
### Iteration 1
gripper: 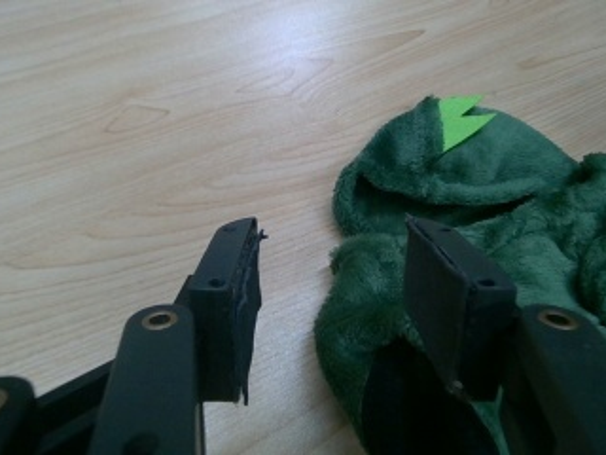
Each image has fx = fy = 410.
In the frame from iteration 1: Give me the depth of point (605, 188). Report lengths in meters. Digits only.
0.168
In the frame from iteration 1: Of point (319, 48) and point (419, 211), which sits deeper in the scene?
point (319, 48)

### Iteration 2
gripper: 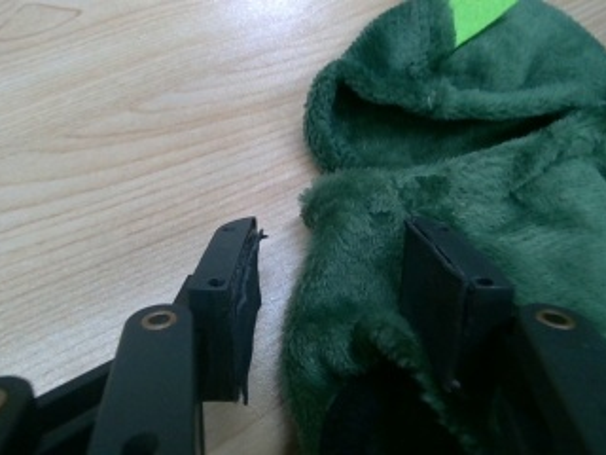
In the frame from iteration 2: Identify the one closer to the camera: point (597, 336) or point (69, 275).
point (597, 336)

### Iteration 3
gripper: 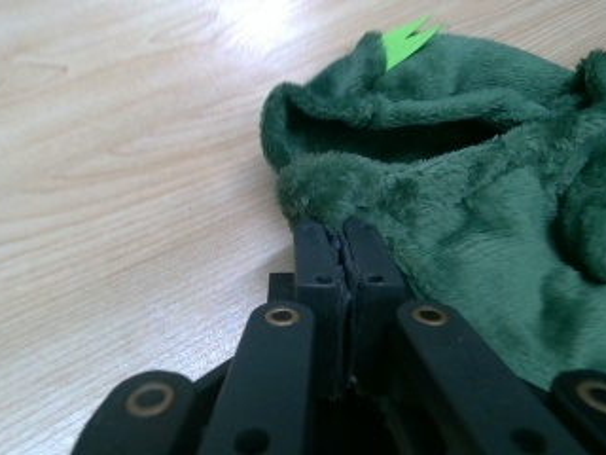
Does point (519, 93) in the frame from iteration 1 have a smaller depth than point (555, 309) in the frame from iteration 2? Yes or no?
No.
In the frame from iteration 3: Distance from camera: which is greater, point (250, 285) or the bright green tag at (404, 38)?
bright green tag at (404, 38)
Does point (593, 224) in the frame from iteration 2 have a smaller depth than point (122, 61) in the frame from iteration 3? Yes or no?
Yes.
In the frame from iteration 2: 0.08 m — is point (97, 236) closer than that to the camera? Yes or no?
No.
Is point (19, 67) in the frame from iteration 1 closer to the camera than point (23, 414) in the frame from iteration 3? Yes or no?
No.
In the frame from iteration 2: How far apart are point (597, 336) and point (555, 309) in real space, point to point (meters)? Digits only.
0.007
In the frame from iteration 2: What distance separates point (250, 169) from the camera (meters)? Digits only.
0.132
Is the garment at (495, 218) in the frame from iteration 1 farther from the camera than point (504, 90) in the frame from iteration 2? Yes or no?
Yes.
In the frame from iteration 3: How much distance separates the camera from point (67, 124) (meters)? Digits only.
0.159
